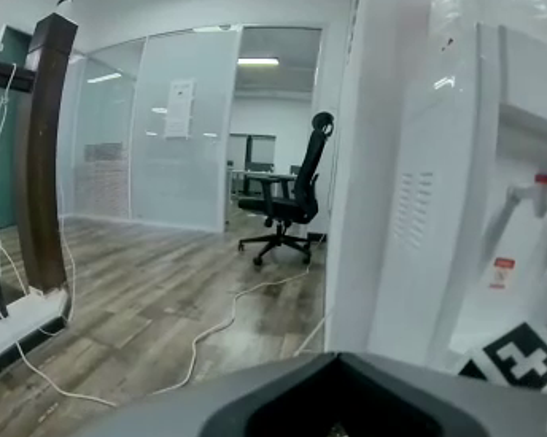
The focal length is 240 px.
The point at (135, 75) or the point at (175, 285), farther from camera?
The point at (135, 75).

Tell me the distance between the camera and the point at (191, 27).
About 2.32 m.

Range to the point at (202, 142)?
About 2.46 m.

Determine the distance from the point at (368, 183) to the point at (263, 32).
About 2.78 m.

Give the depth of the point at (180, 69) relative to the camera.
About 2.41 m.

